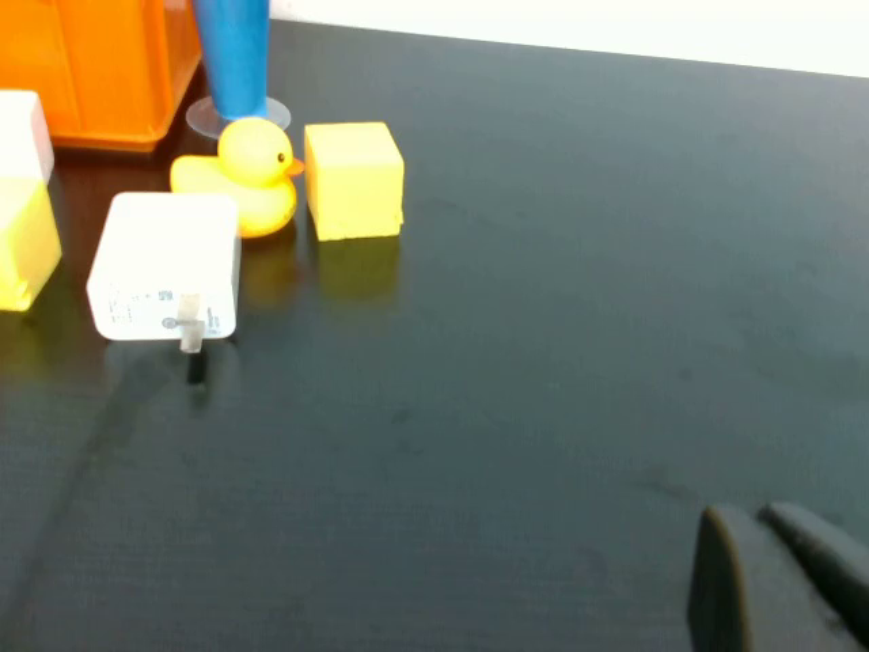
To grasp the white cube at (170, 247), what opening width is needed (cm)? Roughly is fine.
Looks like 5 cm.
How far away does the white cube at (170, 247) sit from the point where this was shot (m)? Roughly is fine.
Maybe 0.31 m.
